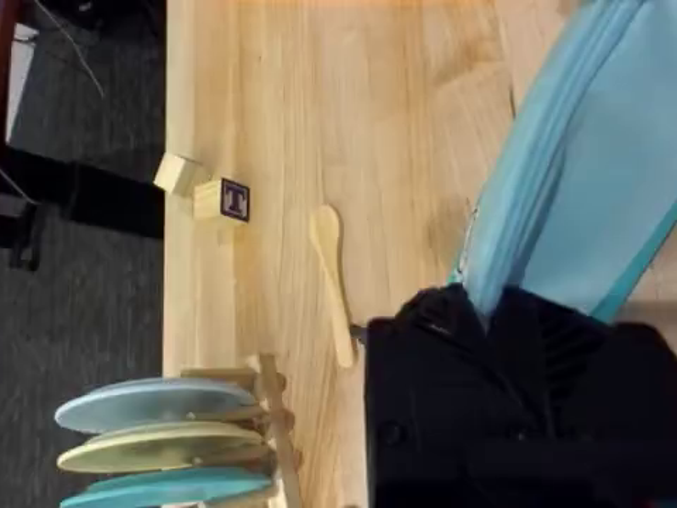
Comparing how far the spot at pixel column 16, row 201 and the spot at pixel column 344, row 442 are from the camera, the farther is the spot at pixel column 16, row 201.
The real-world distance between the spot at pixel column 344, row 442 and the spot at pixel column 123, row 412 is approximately 0.13 metres.
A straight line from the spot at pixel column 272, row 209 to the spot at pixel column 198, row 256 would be 0.09 metres long.
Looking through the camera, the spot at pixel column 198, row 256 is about 0.43 metres away.
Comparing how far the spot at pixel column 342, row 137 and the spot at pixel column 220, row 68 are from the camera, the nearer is the spot at pixel column 342, row 137.
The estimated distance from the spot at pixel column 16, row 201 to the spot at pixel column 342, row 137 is 2.68 metres.
